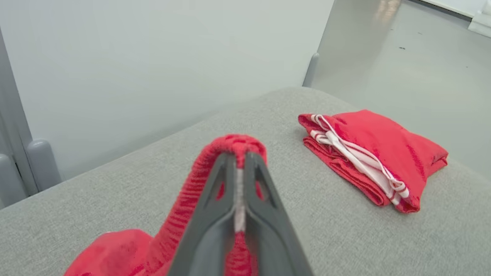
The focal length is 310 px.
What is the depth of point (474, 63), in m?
2.096
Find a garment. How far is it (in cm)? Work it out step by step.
Pixel: (384, 158)
Opposite edges: (298, 117), (425, 184)
Size in pixels = sqrt((425 - 298)**2 + (184 - 117)**2) = 144 px
Real size ~ 20.0 cm
Depth = focal length * real size / size in pixels = 310 * 20.0 / 144 = 43.1 cm
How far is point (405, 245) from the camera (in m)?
0.347
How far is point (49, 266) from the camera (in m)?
0.269
